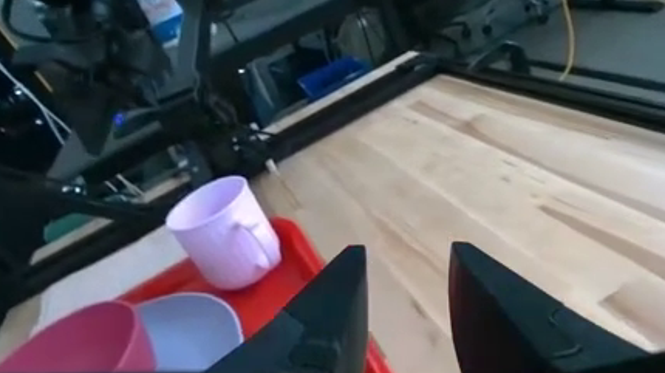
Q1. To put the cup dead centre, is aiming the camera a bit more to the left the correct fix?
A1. Yes.

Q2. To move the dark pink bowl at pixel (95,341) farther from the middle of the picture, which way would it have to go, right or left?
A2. Left.

